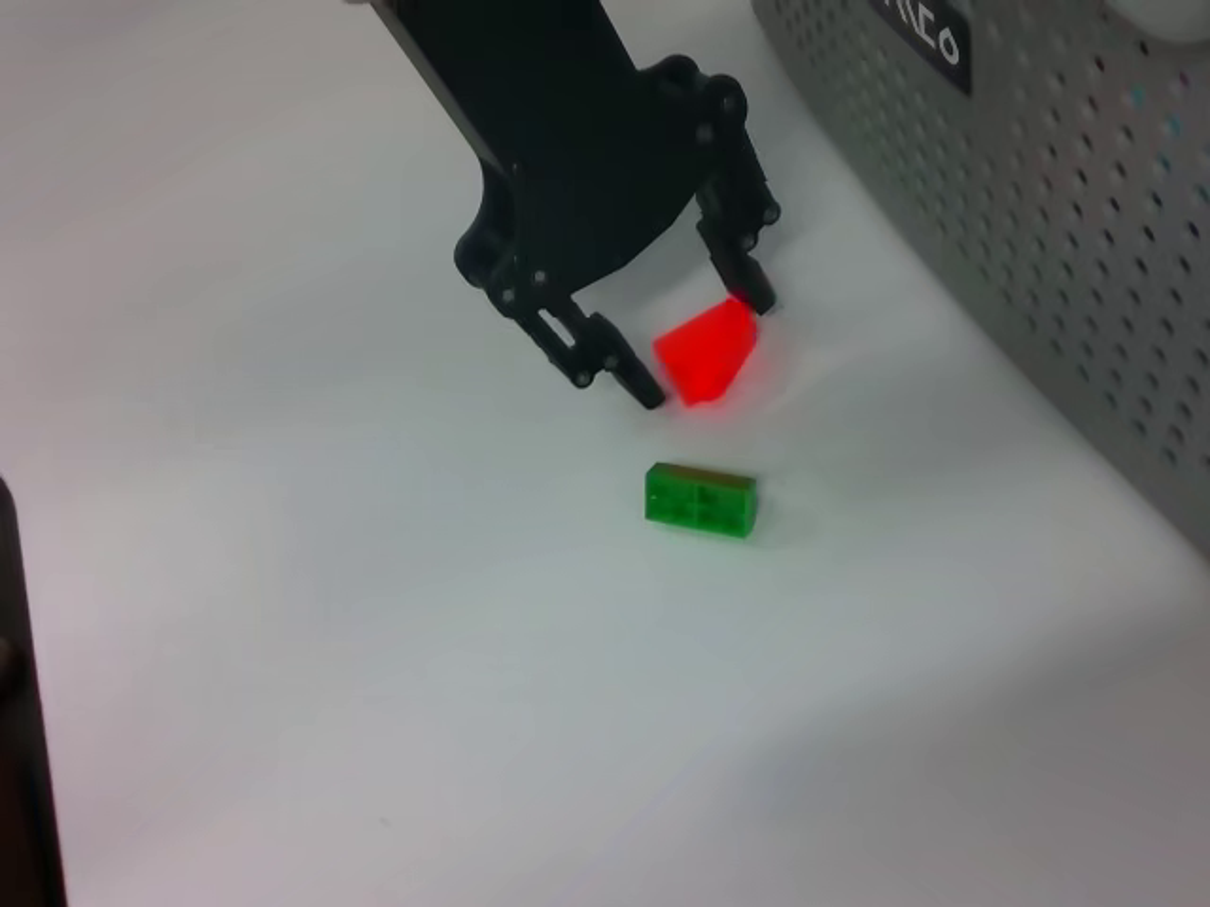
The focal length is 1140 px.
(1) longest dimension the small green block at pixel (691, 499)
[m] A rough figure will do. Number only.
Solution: 0.03
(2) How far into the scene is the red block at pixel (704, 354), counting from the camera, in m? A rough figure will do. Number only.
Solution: 0.36
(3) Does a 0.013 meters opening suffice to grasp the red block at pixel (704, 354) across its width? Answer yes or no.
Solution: No
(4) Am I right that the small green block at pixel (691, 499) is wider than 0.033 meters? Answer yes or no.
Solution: No
